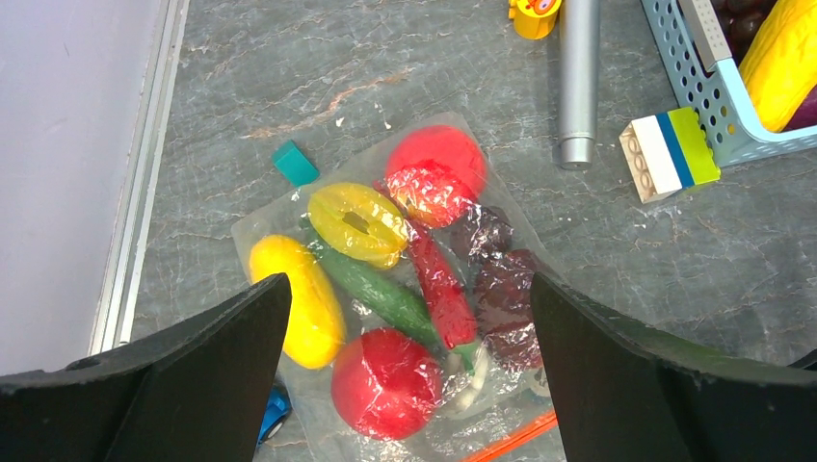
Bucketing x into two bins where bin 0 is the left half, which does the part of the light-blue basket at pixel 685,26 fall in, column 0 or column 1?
column 1
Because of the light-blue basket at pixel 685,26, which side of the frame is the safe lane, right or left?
left
